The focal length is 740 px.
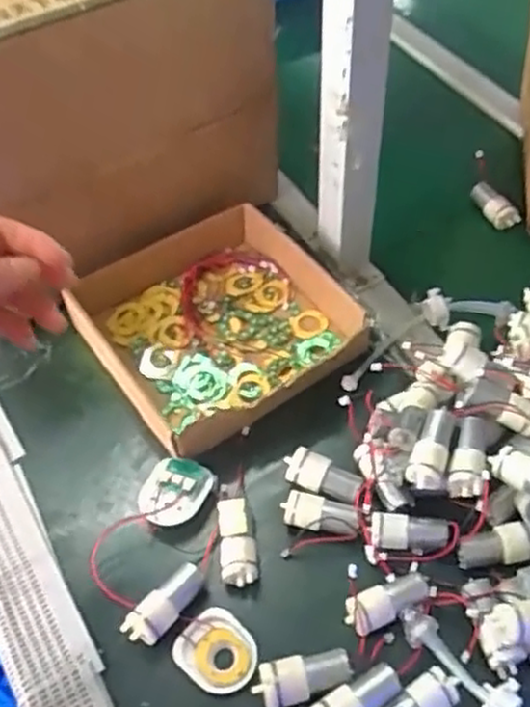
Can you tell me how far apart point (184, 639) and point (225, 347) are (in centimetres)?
27.2

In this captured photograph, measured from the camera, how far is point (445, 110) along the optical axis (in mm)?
1038

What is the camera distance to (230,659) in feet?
1.769

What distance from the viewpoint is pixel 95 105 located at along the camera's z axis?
70.2cm

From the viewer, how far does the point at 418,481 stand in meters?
0.551

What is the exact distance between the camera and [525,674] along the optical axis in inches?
20.06

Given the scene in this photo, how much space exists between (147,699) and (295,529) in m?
0.162

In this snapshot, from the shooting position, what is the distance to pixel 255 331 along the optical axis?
0.722 meters

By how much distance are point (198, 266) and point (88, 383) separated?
16.8cm

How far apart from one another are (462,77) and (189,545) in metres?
0.755

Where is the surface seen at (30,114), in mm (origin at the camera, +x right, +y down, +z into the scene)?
(-219, -224, 707)

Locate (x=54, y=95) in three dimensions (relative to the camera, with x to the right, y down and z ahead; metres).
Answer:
(-0.193, -0.237, 0.695)

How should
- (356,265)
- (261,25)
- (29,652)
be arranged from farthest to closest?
(356,265), (261,25), (29,652)

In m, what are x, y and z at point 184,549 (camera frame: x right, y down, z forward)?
(-0.063, 0.156, 0.590)

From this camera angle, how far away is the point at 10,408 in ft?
2.230

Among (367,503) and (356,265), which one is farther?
(356,265)

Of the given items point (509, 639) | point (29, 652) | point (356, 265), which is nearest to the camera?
point (509, 639)

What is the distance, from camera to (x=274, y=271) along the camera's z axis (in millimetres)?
765

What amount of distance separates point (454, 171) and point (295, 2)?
0.333 meters

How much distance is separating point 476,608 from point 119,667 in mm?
260

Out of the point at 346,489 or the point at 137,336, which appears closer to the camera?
the point at 346,489

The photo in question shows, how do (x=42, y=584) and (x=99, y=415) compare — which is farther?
(x=99, y=415)

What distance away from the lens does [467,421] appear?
58.2 centimetres
